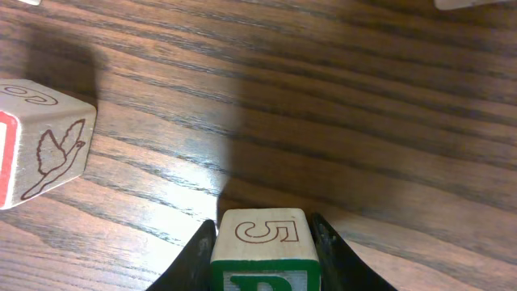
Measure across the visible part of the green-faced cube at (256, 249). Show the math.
True size ≈ 2.9 cm
Endpoints: (214, 249), (315, 249)
Size in the image = 315 - 214 = 101 px
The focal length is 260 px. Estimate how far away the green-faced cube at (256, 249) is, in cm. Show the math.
Distance = focal length × true size / size in the image = 260 × 2.9 / 101 = 7.5 cm
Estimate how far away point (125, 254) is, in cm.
11.1
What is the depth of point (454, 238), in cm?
9.5
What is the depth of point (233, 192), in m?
0.100
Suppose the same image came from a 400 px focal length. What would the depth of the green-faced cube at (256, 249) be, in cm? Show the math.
Distance = focal length × true size / size in the image = 400 × 2.9 / 101 = 11.5 cm
